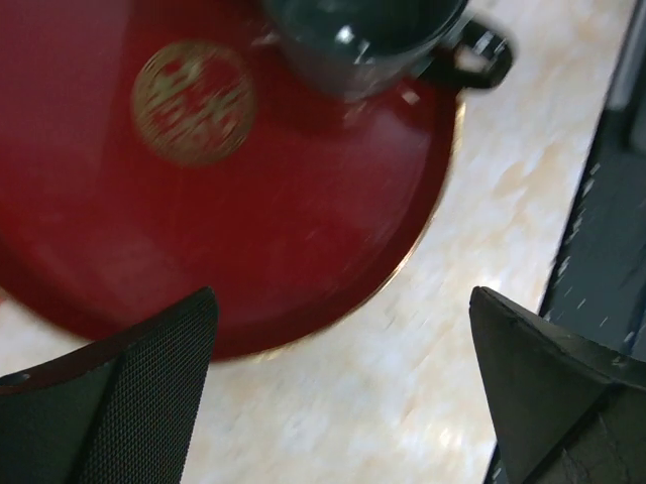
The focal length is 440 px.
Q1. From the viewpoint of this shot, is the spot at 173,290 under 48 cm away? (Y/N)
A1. Y

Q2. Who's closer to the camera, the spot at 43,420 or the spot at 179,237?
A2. the spot at 43,420

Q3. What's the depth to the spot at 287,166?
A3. 26.2 cm

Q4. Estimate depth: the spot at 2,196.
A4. 26.4 cm

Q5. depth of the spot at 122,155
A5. 26.2 cm

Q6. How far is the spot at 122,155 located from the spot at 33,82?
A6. 6.4 cm

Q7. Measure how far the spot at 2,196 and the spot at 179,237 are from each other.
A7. 10.5 cm

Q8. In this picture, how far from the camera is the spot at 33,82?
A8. 25.7 cm

